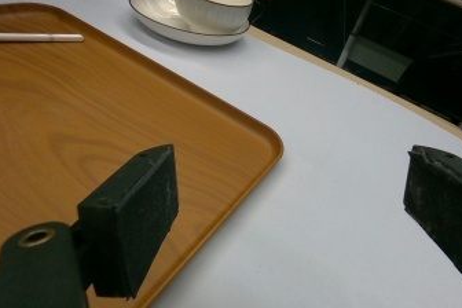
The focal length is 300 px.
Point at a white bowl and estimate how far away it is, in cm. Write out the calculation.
Pixel: (219, 14)
Opposite edges: (176, 5), (250, 5)
Size in pixels = 250 − 176 = 74 px
Real size ≈ 10.2 cm
Distance from the camera = focal length × real size / size in pixels = 300 × 10.2 / 74 = 41.4 cm
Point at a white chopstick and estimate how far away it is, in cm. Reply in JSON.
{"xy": [59, 36], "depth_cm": 34.2}
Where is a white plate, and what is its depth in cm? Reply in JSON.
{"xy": [151, 2], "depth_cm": 48.5}
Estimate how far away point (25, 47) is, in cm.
31.8
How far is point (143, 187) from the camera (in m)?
0.074
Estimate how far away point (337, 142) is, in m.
0.348
